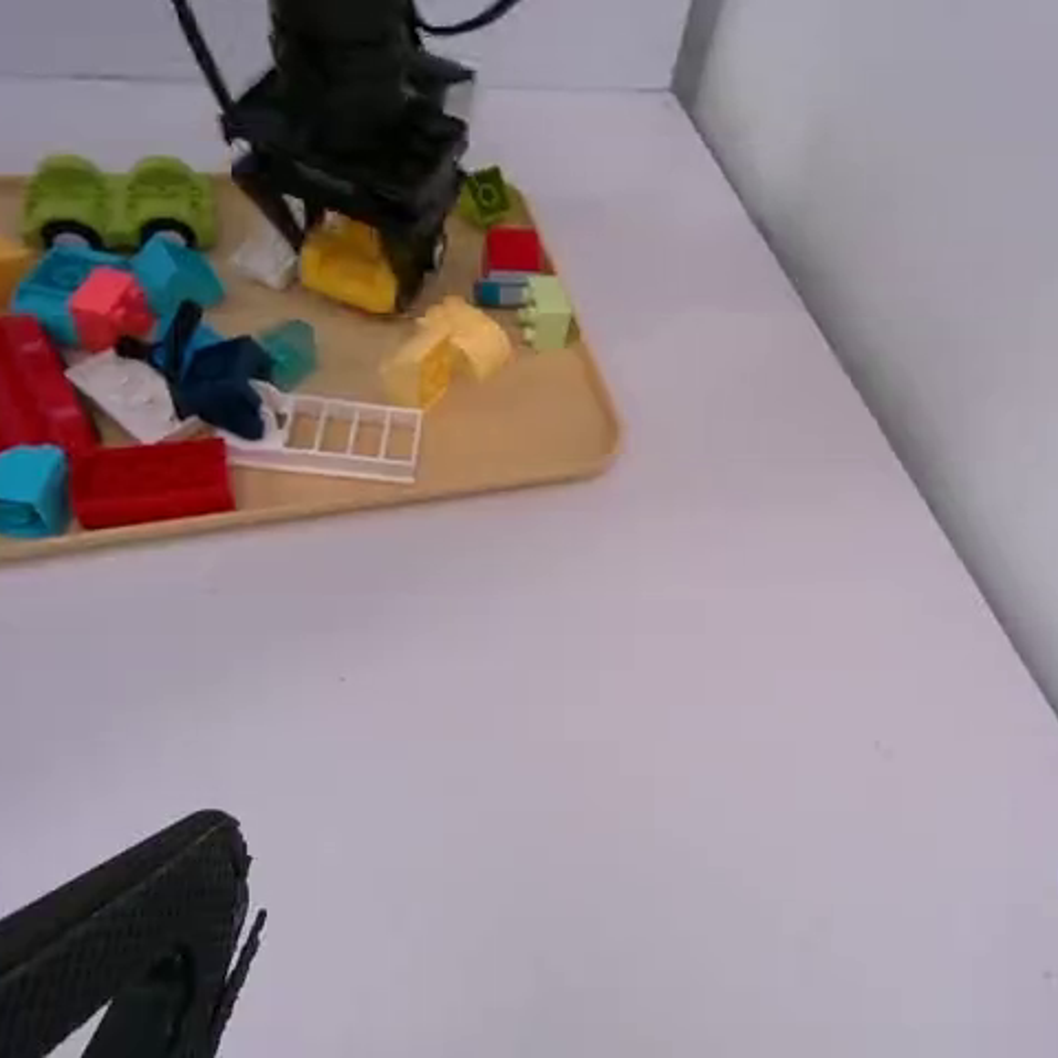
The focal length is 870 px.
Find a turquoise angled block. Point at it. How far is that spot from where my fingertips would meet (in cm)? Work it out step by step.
Where the fingertips would meet: at (663, 856), depth ≈ 9.5 cm
Turquoise angled block: at (16, 492), depth ≈ 36.1 cm
Forward = object depth − fingertip depth = 36.1 − 9.5 = 26.6 cm
Right of the fingertips ≈ -27.1 cm
Down from the fingertips ≈ -5.5 cm
Total distance = √(forward² + right² + down²) = √(26.6² + (-27.1)² + (-5.5)²) = 38.4 cm
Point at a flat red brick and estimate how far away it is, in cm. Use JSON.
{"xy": [155, 483], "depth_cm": 38.9}
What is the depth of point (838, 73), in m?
0.584
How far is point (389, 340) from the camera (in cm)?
50.3
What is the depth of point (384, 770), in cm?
36.6
